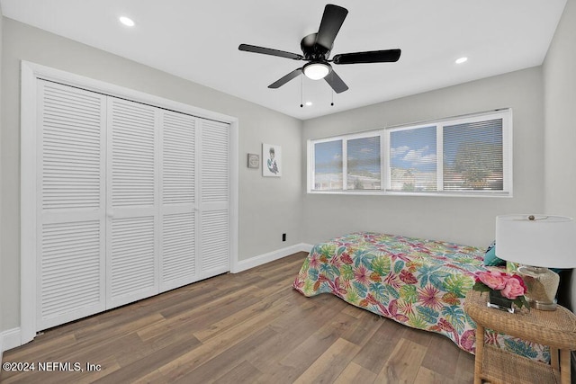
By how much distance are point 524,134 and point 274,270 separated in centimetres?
351

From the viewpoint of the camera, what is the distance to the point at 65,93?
2.17 meters

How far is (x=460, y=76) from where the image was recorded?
2838 mm

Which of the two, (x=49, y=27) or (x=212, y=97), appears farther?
(x=212, y=97)

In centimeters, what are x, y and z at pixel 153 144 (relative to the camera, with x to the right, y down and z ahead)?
(-154, -55, 274)

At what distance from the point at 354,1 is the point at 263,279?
10.3 ft

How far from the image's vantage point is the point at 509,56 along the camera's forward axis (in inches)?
93.9

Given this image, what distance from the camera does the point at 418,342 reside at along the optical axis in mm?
2008

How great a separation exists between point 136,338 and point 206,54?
2695 millimetres

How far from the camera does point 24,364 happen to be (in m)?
1.72

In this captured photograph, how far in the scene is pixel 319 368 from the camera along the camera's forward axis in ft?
5.63

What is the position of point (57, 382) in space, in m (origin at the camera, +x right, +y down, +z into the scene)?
(-1.52, 1.26, 1.57)

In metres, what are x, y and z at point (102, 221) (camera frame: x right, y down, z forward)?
(-1.85, 0.30, 2.38)

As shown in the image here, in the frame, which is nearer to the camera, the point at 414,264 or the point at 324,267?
the point at 414,264

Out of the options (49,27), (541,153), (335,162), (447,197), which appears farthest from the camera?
(335,162)

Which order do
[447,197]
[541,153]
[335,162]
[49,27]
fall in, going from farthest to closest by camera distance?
[335,162] → [447,197] → [541,153] → [49,27]

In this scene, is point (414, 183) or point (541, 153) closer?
point (541, 153)

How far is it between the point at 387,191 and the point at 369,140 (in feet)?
2.88

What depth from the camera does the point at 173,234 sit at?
293cm

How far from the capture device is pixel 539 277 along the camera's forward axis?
143 centimetres

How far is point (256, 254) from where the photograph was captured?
3871 millimetres

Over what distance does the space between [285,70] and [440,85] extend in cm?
204

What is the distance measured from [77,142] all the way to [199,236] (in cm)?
162
